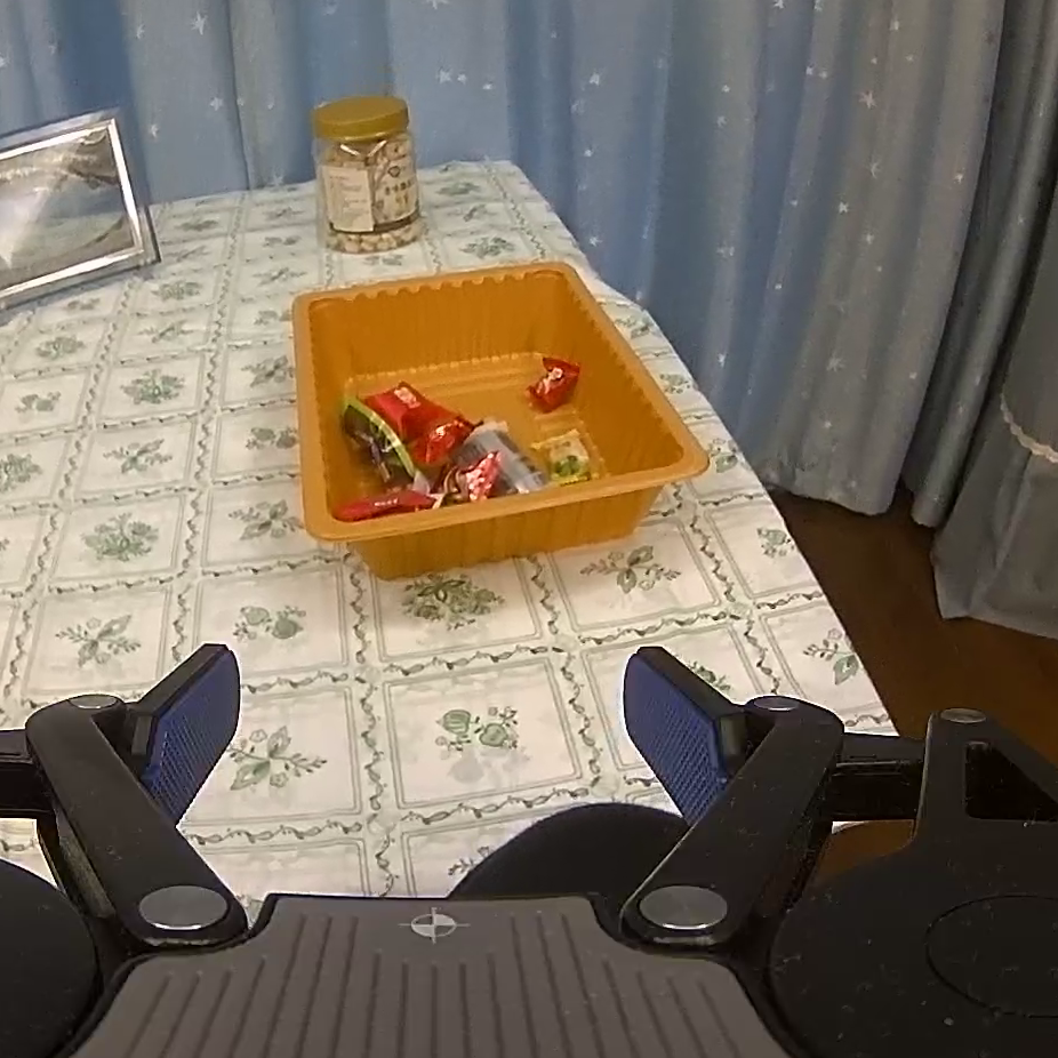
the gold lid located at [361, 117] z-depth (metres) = 0.778
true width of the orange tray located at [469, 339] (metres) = 0.215
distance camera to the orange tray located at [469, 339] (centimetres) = 65.5
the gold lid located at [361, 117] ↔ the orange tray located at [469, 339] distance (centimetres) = 28.5
